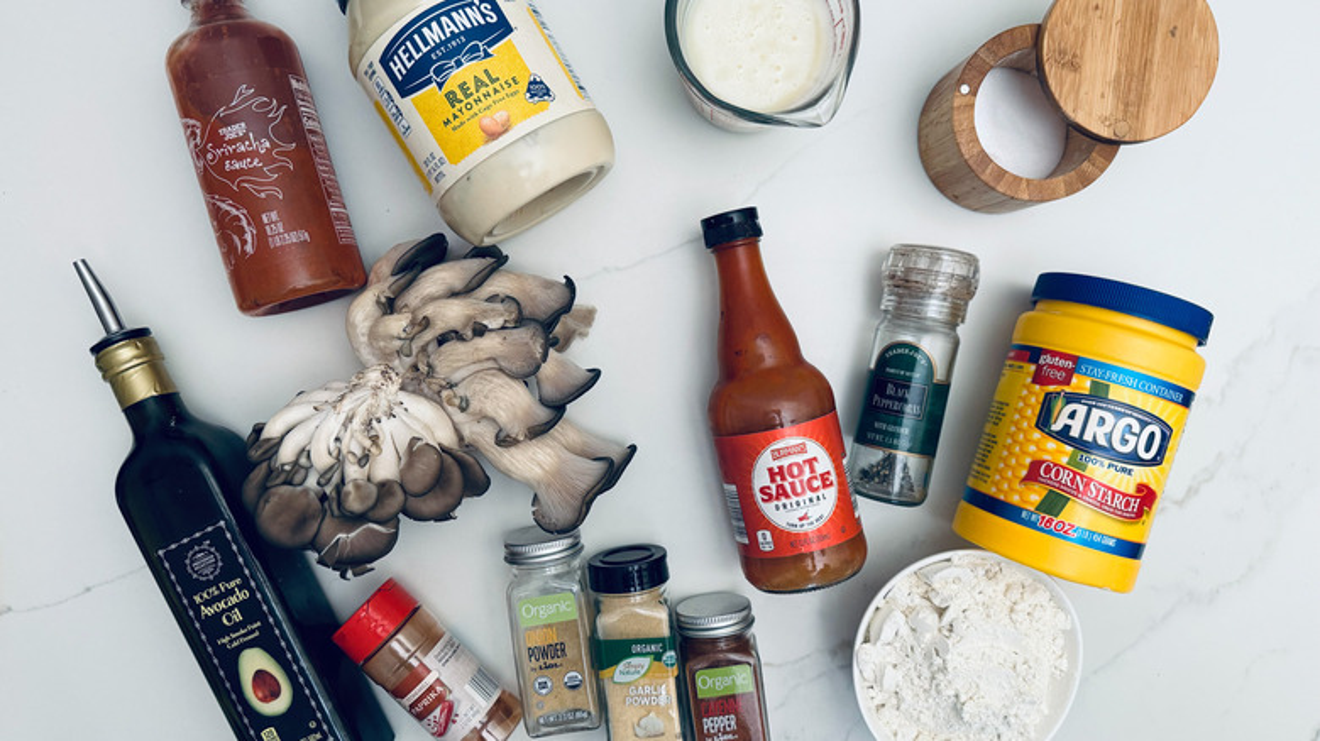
The estimated distance from the oyster mushroom cap seen at (491,354) to the spice jar seen at (909,371) is 21.4 centimetres.
The actual length of the spice jar seen at (909,371) is close to 13.5 centimetres.
To fit around the hot sauce bottle seen at (775,432), the fingers should spread 6.2 centimetres.
The 3D distance between the hot sauce bottle seen at (775,432) and the red spice jar lid seen at (374,621) comes to 22.9 centimetres.
For the spice jar seen at (909,371), the width is 4.2 centimetres.
The camera is separated from the hot sauce bottle seen at (775,432) by 42.9 centimetres.
The estimate for the length of the hot sauce bottle seen at (775,432) is 19.2 centimetres.
